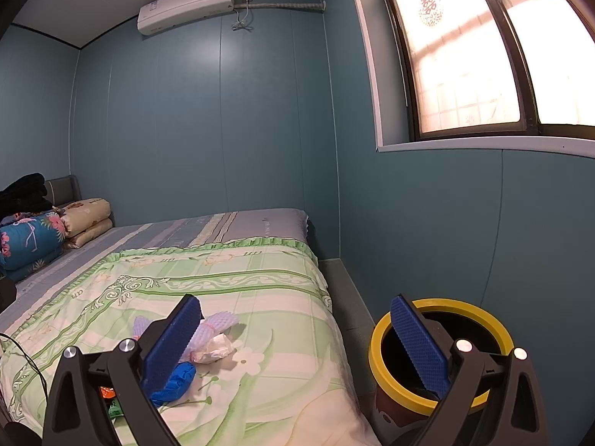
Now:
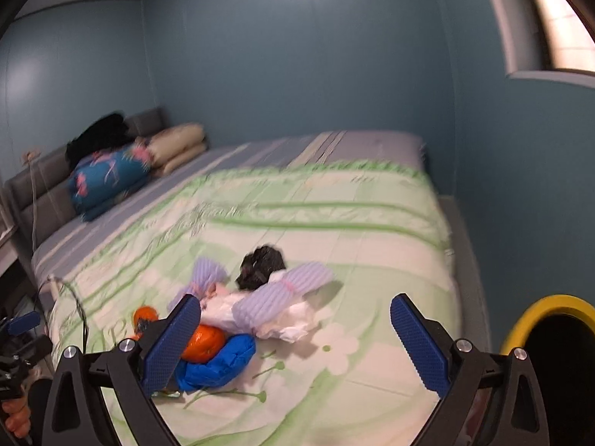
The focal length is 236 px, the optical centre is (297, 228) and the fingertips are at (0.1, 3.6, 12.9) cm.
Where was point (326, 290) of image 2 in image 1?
[235, 330]
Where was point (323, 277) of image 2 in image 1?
[232, 320]
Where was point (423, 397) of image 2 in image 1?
[319, 379]
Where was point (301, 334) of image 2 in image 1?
[225, 352]
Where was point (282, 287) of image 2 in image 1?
[205, 326]
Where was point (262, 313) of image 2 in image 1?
[197, 340]
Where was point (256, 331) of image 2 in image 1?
[193, 357]
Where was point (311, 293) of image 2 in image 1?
[225, 331]
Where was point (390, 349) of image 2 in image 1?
[287, 355]
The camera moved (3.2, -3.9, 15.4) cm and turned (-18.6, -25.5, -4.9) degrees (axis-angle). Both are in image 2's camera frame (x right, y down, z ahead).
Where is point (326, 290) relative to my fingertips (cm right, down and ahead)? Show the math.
Match in image 1: (235, 330)
Lens distortion: too large to triangulate
Depth ≈ 32.7 cm
Right of the camera ≈ 4.2 cm
Down from the camera ≈ 8.9 cm
Offset = (right, down, depth) - fingertips = (4.2, 8.9, 32.7) - (0.1, 3.6, 12.9) = (4.1, 5.3, 19.8) cm
Between the fingers? no
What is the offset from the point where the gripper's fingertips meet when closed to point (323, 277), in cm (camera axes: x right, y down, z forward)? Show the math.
Match in image 1: (232, 320)
Lens distortion: too large to triangulate
Depth ≈ 31.2 cm
Right of the camera ≈ 3.6 cm
Down from the camera ≈ 6.7 cm
Offset = (right, down, depth) - fingertips = (3.6, 6.7, 31.2) - (0.1, 3.6, 12.9) = (3.5, 3.1, 18.3) cm
Between the fingers? no
